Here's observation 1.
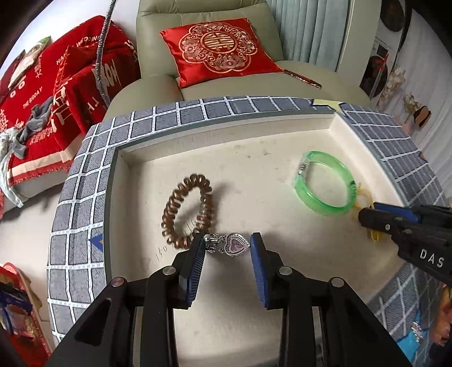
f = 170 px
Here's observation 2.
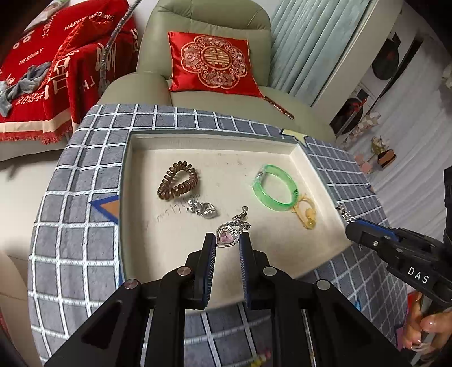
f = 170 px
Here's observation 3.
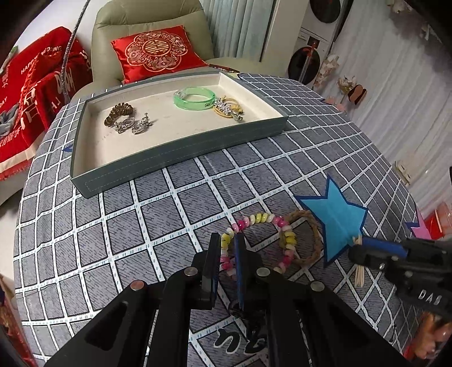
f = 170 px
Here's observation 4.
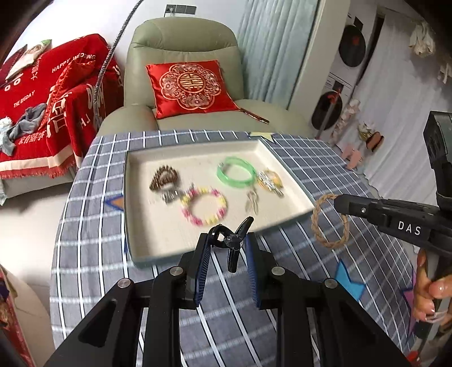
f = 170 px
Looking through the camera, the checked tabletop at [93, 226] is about 20.3 centimetres away.
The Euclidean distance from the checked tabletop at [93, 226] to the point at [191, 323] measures 19.5 centimetres.
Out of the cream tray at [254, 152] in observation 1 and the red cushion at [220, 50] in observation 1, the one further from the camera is the red cushion.
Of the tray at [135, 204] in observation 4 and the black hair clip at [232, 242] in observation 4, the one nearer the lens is the black hair clip.
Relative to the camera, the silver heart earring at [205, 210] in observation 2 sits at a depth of 19.5 centimetres.
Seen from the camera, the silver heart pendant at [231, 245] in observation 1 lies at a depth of 12.4 centimetres.
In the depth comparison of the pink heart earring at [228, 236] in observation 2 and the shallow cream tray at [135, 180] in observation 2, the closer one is the pink heart earring.
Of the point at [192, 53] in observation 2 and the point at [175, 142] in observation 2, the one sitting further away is the point at [192, 53] in observation 2.
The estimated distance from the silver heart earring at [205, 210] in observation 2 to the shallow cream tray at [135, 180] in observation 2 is 9.2 centimetres.
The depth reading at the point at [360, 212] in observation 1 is 13.4 centimetres.
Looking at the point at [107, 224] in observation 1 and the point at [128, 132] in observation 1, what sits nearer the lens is the point at [107, 224] in observation 1.
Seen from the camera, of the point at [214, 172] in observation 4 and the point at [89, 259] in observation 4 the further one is the point at [214, 172] in observation 4.
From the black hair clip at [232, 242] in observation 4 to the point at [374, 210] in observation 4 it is 12.9 centimetres.
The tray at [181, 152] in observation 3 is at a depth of 18.1 centimetres.
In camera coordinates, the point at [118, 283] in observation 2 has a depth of 12.7 centimetres.
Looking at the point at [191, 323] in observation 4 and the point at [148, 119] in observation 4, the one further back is the point at [148, 119] in observation 4.
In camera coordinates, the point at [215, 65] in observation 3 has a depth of 67.9 centimetres.
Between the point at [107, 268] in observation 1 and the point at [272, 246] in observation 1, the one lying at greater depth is the point at [272, 246] in observation 1.
